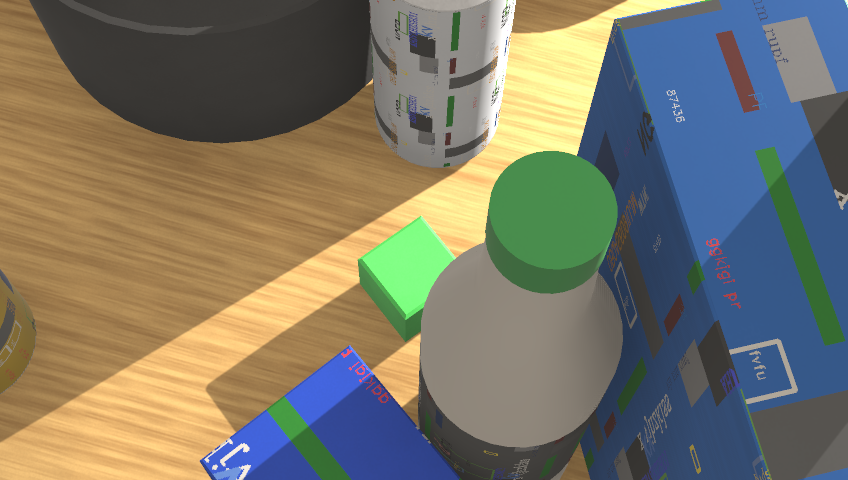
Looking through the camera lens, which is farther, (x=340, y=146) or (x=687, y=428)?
(x=340, y=146)

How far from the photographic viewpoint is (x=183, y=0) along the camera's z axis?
598 millimetres

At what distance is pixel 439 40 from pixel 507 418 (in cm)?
14.6

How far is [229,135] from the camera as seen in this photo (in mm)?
571

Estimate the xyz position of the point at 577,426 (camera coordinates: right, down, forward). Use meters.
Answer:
(0.047, 0.057, 0.415)

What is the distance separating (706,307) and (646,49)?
6.9 cm

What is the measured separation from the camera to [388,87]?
1.713 feet

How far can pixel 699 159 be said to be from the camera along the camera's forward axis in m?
0.34

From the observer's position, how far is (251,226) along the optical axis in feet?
1.85

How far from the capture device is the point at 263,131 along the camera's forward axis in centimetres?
57.2

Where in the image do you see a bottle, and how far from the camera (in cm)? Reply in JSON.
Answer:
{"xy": [523, 326], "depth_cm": 35.2}

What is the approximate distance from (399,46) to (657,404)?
166 millimetres

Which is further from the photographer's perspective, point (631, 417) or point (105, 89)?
point (105, 89)

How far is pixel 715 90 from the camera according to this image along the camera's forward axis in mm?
342

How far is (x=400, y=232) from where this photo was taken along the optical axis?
530 millimetres

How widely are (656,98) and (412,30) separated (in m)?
0.15

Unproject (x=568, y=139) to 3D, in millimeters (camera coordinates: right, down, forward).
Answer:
(61, -43, 580)

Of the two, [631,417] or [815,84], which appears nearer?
[815,84]
